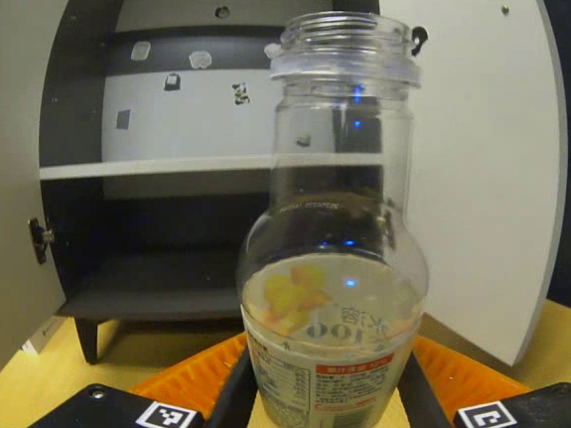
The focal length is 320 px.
**Of the two, the spot at (82, 310) and the spot at (305, 268), which is closest to the camera?**
It looks like the spot at (305, 268) is nearer.

**Roughly how far is the spot at (70, 111) from the spot at (297, 111) in the actual scene?**
About 50.1 cm apart.

**Depth-wise, how much farther is the spot at (154, 240) than the spot at (297, 111)?**
Roughly 50.5 cm.

**Does the spot at (120, 121) sit beyond the 79 cm mark from the camera? Return a boolean.**
False

**Guess how far the spot at (167, 192) is from the lens.**
57.2 cm, roughly.

**Give me the depth of the spot at (70, 111).**
40.0 cm.

**How far from the spot at (120, 121) is the spot at (154, 240)?**
Best guess: 27.8 cm.

